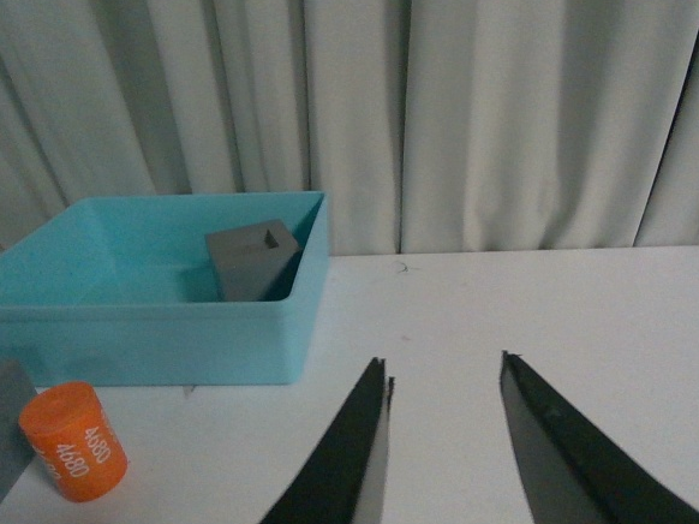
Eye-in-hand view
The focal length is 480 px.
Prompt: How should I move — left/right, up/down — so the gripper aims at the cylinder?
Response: 224 mm to the left, then 187 mm down

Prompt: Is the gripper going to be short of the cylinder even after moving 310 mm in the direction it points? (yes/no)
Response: no

